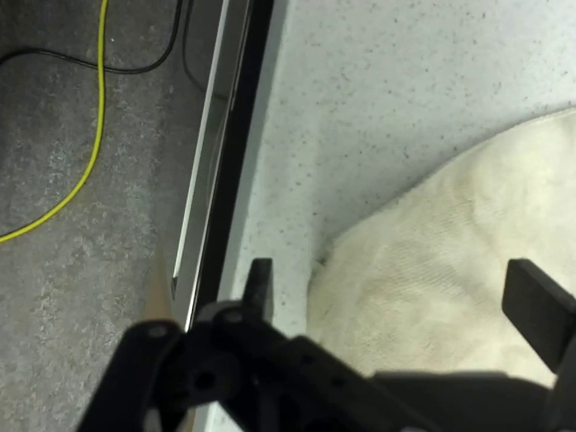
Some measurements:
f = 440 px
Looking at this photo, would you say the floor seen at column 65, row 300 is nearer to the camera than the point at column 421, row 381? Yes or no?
no

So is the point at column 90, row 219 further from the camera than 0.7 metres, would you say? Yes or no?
yes

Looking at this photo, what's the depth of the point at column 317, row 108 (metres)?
0.201 metres

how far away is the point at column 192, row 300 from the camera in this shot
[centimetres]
22.0 centimetres

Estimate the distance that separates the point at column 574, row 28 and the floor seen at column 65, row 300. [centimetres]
106.7 centimetres

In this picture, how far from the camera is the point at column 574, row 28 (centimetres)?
23.9 centimetres

